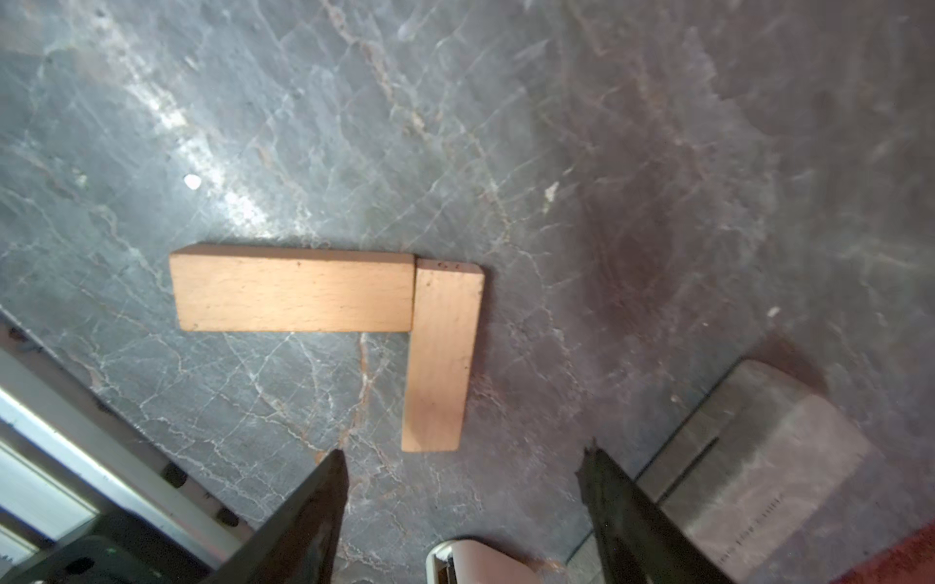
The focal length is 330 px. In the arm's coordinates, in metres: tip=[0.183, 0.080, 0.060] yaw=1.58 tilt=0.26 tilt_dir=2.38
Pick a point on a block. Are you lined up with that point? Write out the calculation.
Block: at (241, 288)
Spot straight below the gripper: (446, 392)
Error right in the picture: about -0.068 m
Error up in the picture: about 0.045 m
Picture right, in the arm's axes = (cos(yaw), sin(yaw)) = (cos(1.58), sin(1.58)) = (-0.009, 1.000)
Picture up, in the arm's axes = (-sin(yaw), cos(yaw)) = (-1.000, -0.009)
Move = error right * picture right + error up * picture up = -0.068 * (-0.009, 1.000) + 0.045 * (-1.000, -0.009) = (-0.044, -0.068) m
Target = tip + move = (0.183, 0.080) + (-0.044, -0.068) = (0.139, 0.012) m
Length of the move = sqrt((-0.044)^2 + (-0.068)^2) = 0.081 m
Lined up (within 0.02 m)? 0.081 >= 0.02, so no
